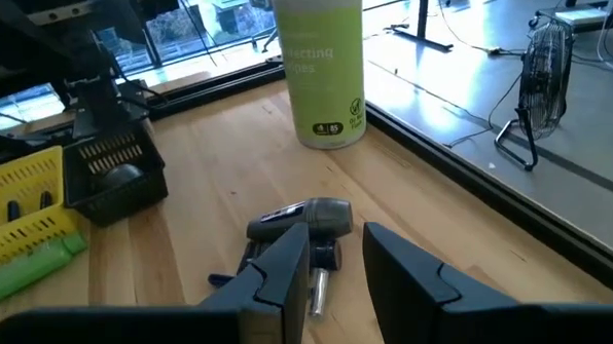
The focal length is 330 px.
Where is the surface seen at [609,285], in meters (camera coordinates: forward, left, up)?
(0.269, -0.250, -0.094)

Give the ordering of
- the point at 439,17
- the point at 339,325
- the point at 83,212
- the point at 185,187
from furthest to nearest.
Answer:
the point at 439,17 → the point at 185,187 → the point at 83,212 → the point at 339,325

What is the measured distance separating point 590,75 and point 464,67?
792 millimetres

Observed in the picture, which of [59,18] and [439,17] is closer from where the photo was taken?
[59,18]

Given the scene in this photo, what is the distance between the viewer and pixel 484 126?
189.8 cm

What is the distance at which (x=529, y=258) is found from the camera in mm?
299

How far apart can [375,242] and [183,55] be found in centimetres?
368.0

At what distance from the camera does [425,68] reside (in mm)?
2602

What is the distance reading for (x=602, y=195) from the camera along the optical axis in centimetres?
141.3

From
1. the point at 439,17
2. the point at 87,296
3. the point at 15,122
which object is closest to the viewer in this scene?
the point at 87,296

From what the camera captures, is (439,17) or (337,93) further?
(439,17)

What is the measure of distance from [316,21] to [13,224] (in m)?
0.384

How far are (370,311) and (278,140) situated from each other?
30.0 cm

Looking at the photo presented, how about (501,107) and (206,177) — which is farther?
(501,107)

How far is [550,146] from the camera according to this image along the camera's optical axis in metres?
1.702

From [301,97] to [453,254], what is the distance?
0.844 ft

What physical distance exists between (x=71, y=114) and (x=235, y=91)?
337 millimetres

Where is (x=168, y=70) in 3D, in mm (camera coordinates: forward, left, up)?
(3150, 1307, 962)

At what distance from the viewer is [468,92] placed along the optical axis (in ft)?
7.305

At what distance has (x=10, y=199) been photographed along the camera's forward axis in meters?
0.448

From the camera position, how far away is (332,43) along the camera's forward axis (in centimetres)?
38.0

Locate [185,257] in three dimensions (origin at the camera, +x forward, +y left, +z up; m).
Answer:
(0.352, 0.128, -0.091)

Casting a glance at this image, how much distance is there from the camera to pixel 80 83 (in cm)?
54.2
